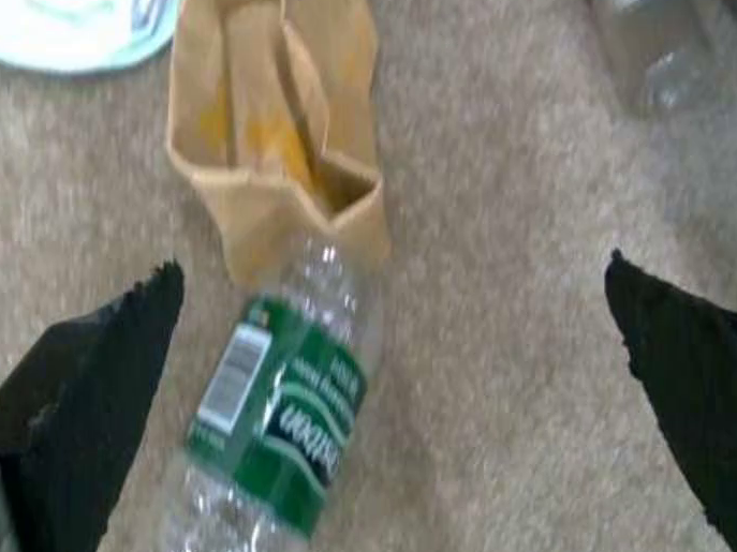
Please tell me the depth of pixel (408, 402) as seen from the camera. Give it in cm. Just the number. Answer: 26.6
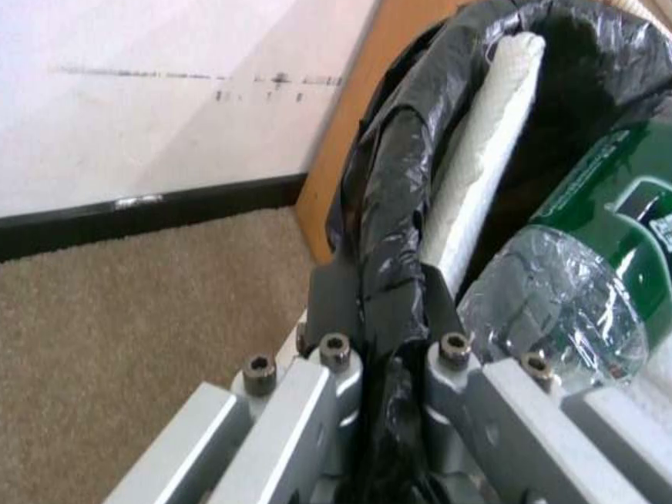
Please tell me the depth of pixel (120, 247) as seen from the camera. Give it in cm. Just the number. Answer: 49.1
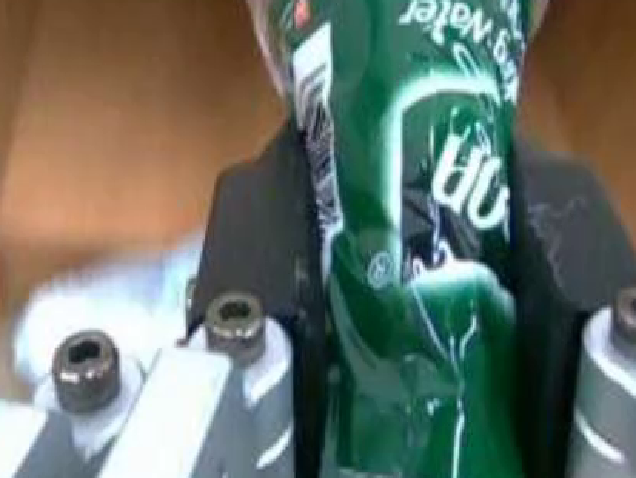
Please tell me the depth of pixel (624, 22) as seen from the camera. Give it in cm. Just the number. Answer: 49.0
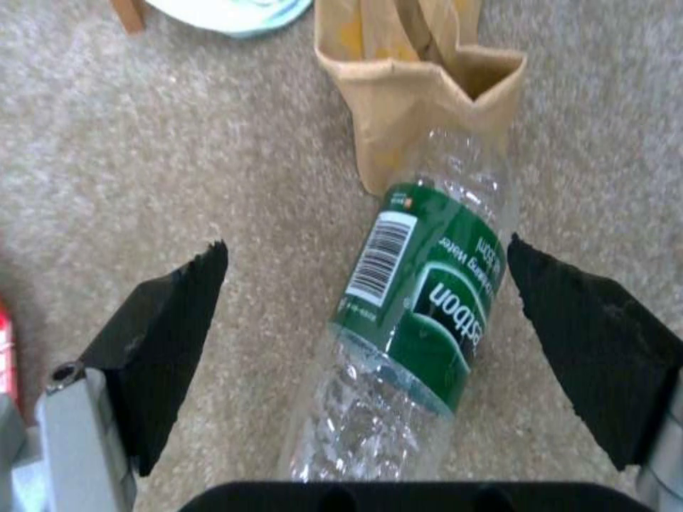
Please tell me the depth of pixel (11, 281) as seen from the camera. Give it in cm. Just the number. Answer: 20.1
